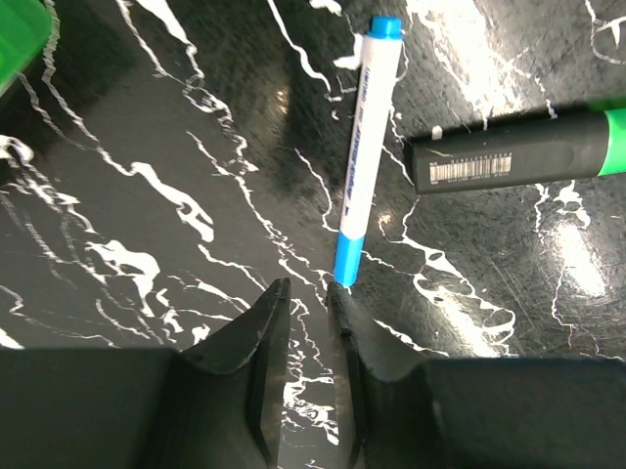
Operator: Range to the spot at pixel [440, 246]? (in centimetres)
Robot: 19.6 centimetres
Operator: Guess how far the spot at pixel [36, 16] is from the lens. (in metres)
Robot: 0.146 metres
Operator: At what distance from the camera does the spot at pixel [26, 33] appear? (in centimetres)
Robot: 14.8 centimetres
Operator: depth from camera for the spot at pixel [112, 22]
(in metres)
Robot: 0.148 metres
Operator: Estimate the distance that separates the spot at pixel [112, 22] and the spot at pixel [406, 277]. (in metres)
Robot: 0.177 metres
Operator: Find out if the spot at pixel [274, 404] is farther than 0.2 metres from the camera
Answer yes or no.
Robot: no
